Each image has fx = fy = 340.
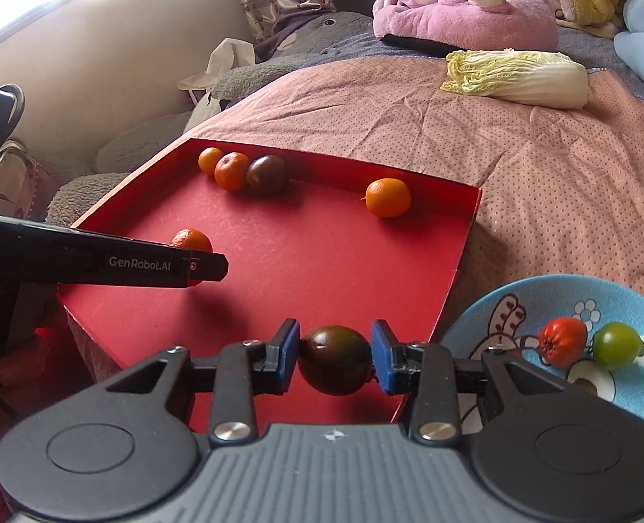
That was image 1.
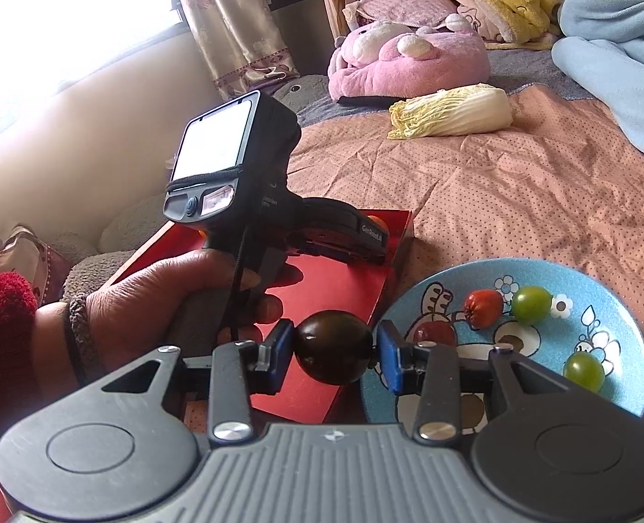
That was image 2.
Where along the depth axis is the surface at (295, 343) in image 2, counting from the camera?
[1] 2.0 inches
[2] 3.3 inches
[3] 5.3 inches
3

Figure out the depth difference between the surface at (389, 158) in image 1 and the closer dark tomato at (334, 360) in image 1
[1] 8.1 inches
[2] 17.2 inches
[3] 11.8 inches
1

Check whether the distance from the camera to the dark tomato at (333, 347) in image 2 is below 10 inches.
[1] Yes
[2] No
1

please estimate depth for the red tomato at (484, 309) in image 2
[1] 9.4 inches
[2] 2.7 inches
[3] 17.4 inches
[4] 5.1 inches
1

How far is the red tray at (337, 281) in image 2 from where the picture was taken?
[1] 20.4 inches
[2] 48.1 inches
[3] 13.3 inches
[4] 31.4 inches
3

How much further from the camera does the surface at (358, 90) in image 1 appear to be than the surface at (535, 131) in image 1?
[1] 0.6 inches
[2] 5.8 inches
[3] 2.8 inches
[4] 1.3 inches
2

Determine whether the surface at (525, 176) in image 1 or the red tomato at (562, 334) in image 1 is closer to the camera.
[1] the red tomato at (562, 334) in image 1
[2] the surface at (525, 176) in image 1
1

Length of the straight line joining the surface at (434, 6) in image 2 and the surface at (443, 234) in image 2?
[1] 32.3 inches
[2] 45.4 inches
2

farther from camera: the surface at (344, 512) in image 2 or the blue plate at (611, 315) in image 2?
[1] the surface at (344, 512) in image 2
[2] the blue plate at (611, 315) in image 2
2

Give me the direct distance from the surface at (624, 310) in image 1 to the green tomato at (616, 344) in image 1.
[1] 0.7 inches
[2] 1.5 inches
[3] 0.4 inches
2

